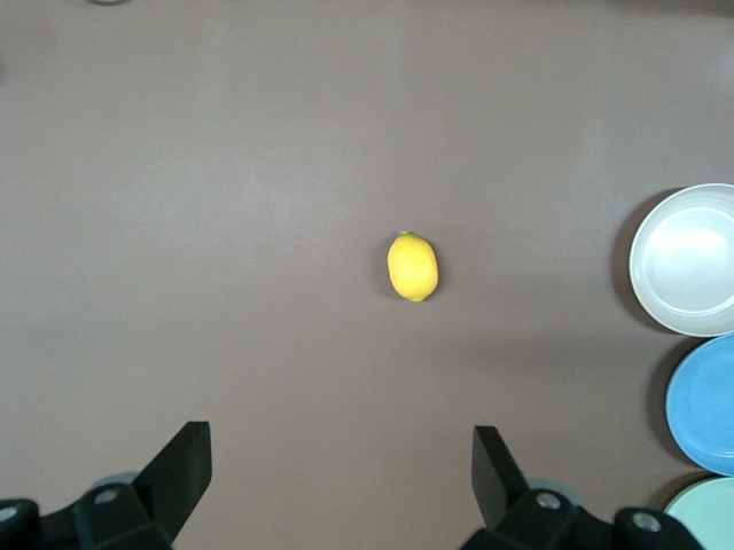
Locate a blue plate with one point. Answer: (704,406)
Does the photo show a beige plate? Answer: Yes
Where in the image do you see the mint plate, and how far from the camera (in mm)? Answer: (704,516), 607 millimetres
Compute the depth of the surface at (426,531) in camera coordinates. No need to be exact. Answer: 646 millimetres
